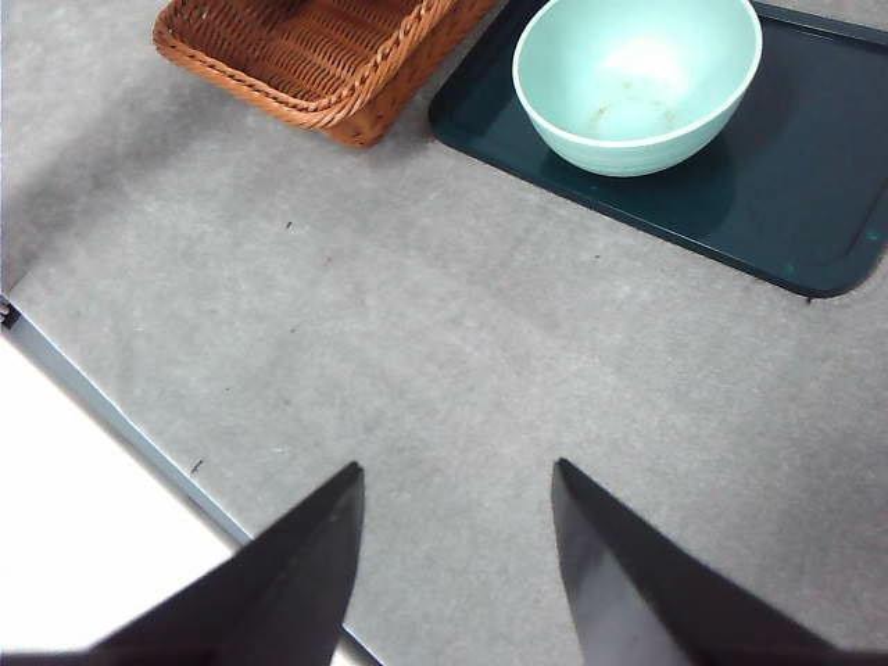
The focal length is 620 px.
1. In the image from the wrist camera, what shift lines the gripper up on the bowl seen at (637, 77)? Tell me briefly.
The move is 108 millimetres right and 78 millimetres up.
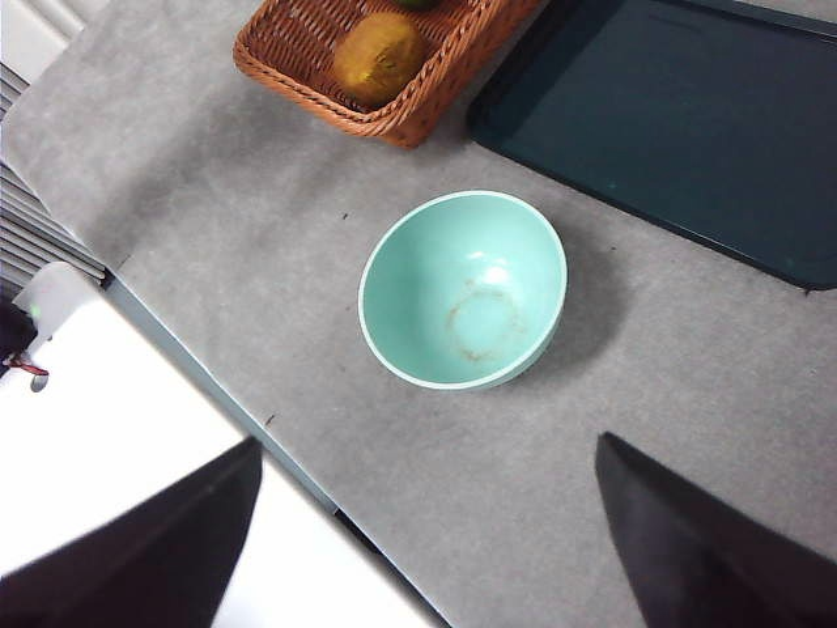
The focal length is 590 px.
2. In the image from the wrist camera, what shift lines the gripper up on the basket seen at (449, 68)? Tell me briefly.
The move is 13 millimetres right and 81 millimetres up.
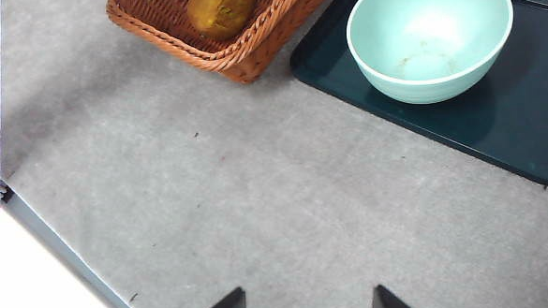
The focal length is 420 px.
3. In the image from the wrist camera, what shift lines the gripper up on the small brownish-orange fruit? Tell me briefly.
The move is 81 millimetres left and 101 millimetres up.
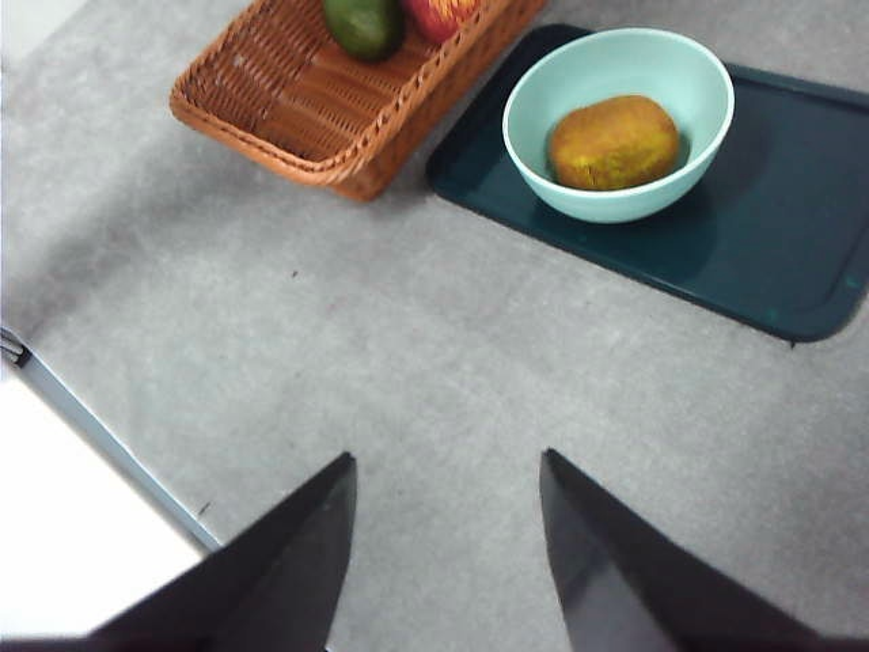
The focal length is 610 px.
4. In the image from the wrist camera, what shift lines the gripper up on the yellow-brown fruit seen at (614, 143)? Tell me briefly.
The move is 92 millimetres right and 43 millimetres up.
